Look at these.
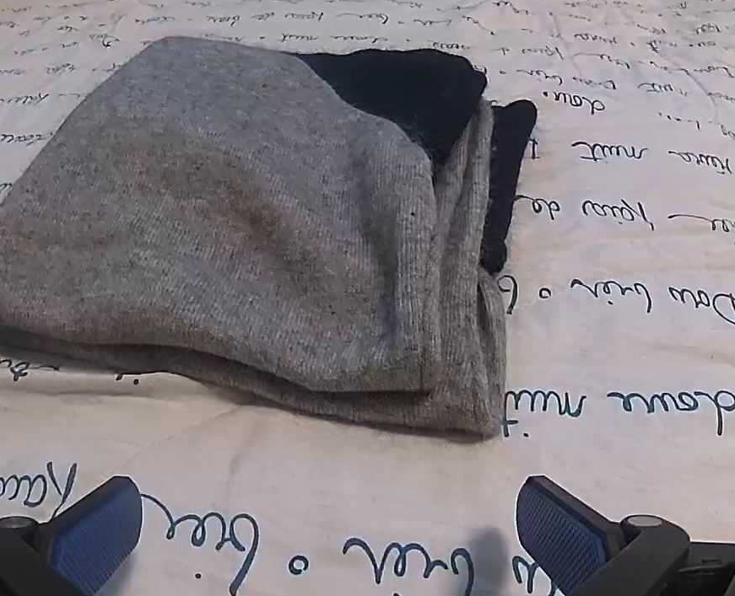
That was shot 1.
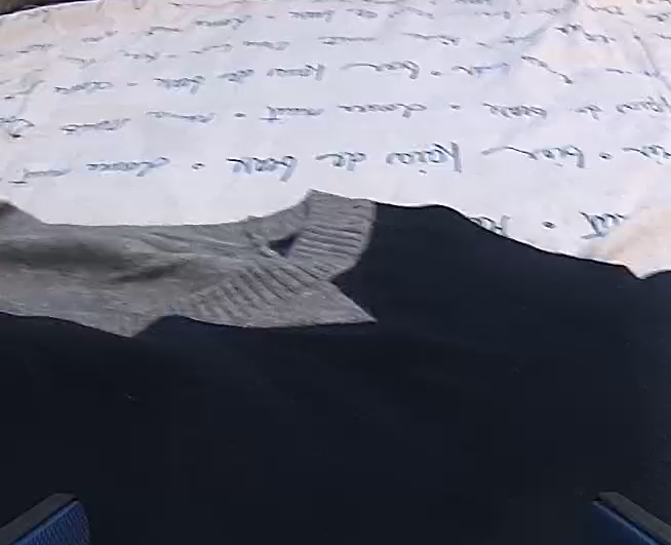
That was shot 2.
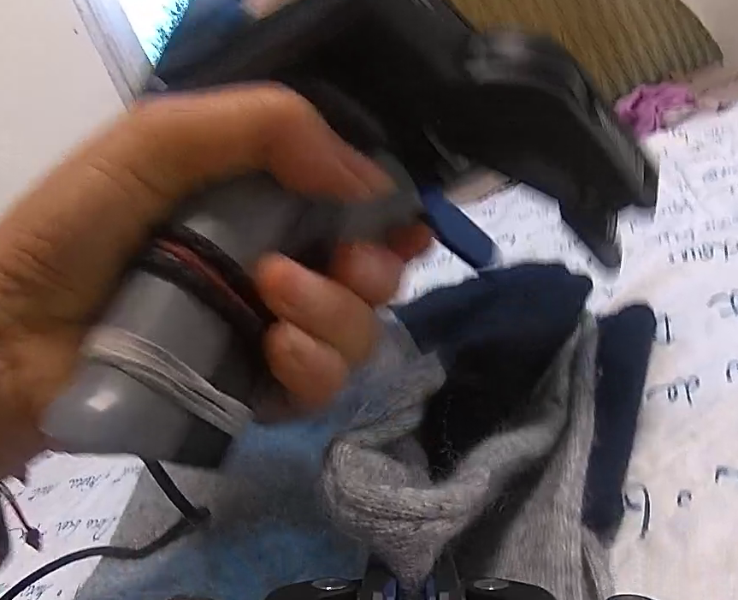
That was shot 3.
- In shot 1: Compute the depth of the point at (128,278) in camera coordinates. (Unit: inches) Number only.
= 8
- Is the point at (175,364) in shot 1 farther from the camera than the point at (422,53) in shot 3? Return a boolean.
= true
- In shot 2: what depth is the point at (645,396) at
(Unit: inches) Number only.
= 8
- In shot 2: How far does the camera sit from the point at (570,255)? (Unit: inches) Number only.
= 12
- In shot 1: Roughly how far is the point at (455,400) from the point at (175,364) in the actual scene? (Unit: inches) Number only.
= 4
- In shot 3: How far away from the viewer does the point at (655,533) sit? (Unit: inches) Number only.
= 7
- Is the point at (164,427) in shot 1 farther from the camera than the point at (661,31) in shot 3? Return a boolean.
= false
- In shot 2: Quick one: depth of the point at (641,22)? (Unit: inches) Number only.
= 21
